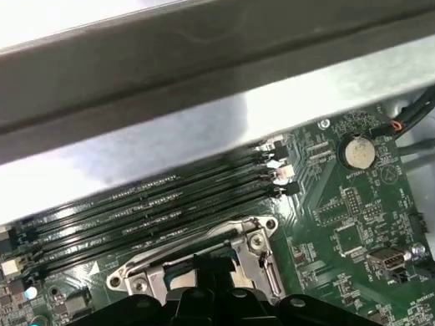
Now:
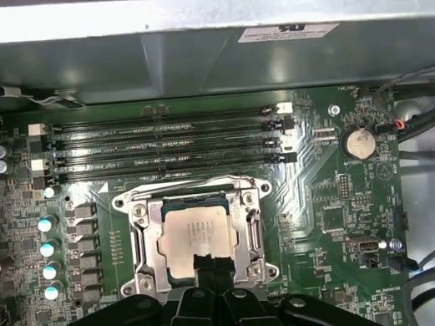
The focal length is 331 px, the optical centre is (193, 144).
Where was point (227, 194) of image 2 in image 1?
[232, 242]
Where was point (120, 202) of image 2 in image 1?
[116, 280]
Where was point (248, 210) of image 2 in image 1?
[259, 254]
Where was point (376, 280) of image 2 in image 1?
[408, 292]
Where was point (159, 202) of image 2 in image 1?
[160, 271]
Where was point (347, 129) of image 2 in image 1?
[341, 139]
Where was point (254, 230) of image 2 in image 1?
[270, 274]
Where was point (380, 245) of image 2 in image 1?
[405, 257]
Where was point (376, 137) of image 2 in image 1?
[373, 142]
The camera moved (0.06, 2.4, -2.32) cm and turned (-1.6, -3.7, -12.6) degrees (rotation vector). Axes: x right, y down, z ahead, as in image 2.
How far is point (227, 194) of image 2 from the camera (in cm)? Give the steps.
Match in image 1: (232, 242)
Lens distortion: small
Without the rotation = (232, 242) rotated by (1.6, 3.7, 12.6) degrees = (232, 241)
Disparity in y = 241 − 194 = 47 px
Pixels from centre = 241 − 144 = 97 px
Depth = (focal length × move down − pixels from centre × move ahead) / disparity = (331 × 2.4 − 97 × (-2.32)) / 47 = (794.4 − (-225.04)) / 47 = 1019.44 / 47 = 21.7 cm
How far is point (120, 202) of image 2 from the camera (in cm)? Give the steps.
Match in image 1: (116, 280)
Lens distortion: small
Without the rotation = (116, 280) rotated by (1.6, 3.7, 12.6) degrees = (113, 250)
Disparity in y = 250 − 202 = 48 px
Pixels from centre = 250 − 144 = 106 px
Depth = (focal length × move down − pixels from centre × move ahead) / disparity = (331 × 2.4 − 106 × (-2.32)) / 48 = (794.4 − (-245.92)) / 48 = 1040.32 / 48 = 21.7 cm
